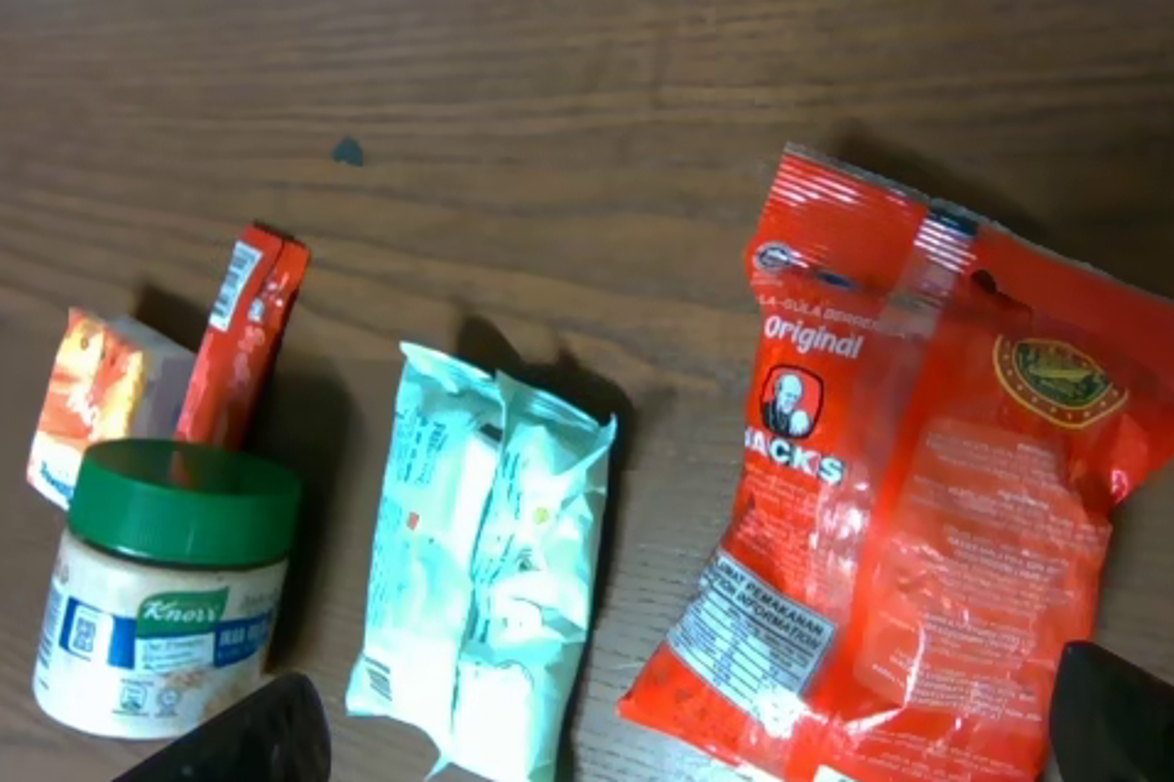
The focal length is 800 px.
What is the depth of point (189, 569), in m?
0.243
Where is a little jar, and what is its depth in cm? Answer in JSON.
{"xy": [162, 601], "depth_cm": 24.0}
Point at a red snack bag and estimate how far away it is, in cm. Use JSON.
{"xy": [947, 540], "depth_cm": 16.8}
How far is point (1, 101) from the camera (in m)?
0.371
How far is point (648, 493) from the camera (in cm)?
23.9
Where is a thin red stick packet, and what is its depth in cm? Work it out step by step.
Location: (248, 319)
Endpoints: (206, 327), (275, 351)
Size in pixels = √((275 − 206)² + (351 − 327)²) = 73 px
Real size ≈ 2.8 cm
Distance from the camera = focal length × real size ÷ size in pixels = 800 × 2.8 ÷ 73 = 30.7 cm
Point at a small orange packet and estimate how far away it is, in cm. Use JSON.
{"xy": [101, 393], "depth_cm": 29.6}
